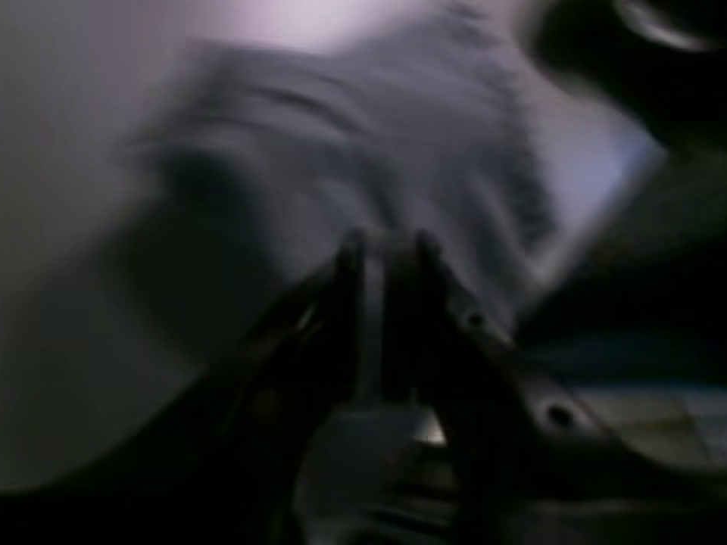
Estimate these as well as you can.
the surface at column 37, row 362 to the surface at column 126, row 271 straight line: 41 millimeters
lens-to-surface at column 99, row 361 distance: 153 millimeters
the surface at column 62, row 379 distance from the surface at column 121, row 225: 60 millimeters
